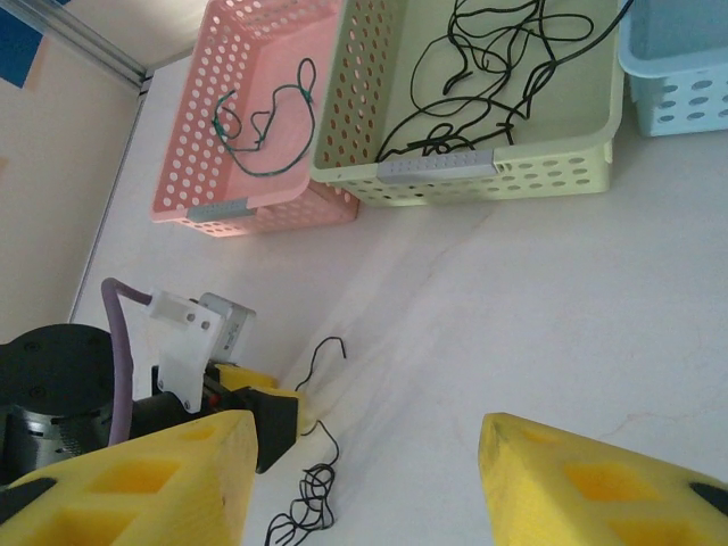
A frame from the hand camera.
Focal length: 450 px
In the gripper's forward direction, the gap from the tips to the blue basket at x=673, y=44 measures 27 cm.
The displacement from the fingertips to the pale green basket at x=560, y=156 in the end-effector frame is 11 cm right, 2 cm up and 18 cm forward.
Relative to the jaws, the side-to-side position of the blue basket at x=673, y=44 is 21 cm right.
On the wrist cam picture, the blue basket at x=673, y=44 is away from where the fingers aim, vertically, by 8 cm up.
